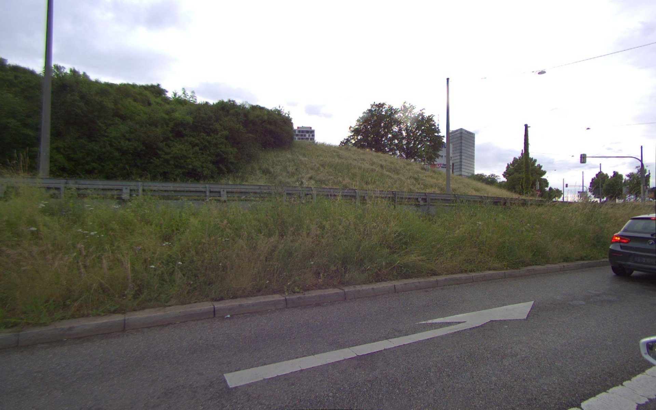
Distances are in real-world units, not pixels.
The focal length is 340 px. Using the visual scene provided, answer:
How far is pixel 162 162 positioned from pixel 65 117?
6750 mm

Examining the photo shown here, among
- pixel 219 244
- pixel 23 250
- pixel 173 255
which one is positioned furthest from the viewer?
pixel 219 244

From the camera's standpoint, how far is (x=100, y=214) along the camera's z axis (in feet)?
19.2

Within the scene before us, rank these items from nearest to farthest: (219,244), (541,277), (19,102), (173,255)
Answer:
(173,255), (219,244), (541,277), (19,102)

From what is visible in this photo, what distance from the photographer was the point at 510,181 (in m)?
51.4

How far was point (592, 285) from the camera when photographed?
21.2ft

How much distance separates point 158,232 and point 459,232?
650 cm

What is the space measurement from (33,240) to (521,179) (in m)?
51.9

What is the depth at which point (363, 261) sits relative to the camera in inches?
253

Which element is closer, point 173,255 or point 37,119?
point 173,255

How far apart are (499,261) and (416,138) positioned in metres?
47.6

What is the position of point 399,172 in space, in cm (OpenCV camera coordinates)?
(740, -366, 3596)

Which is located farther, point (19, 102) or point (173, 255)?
point (19, 102)

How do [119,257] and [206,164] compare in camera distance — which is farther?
[206,164]

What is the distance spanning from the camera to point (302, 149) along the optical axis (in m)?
33.9

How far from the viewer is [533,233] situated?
29.3 feet

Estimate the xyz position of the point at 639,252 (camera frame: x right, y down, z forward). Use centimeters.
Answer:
(628, 88, 683)

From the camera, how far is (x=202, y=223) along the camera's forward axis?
6009mm

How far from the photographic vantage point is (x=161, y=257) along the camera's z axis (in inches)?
205

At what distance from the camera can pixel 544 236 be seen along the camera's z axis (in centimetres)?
873

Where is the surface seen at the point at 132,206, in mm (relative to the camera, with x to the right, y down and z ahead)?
(-3813, -21, 6481)

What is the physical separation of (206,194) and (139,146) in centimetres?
1512

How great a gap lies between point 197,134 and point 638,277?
23.3 metres
